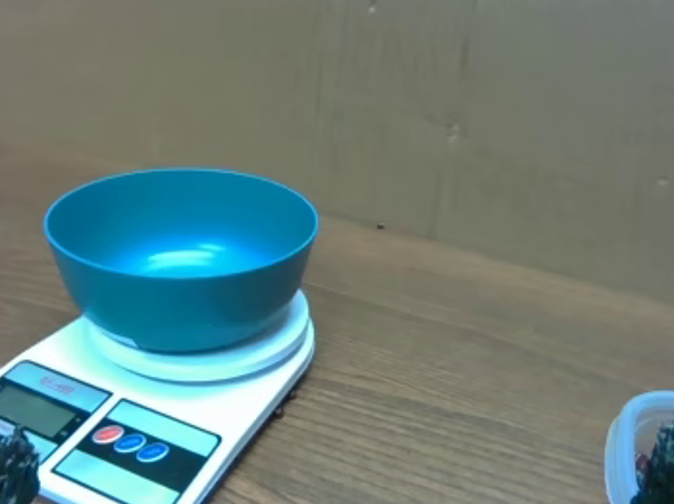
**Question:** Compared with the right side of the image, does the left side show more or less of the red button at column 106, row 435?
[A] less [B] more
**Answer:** B

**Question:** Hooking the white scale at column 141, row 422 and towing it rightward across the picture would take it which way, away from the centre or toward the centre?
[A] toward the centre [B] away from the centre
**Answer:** A

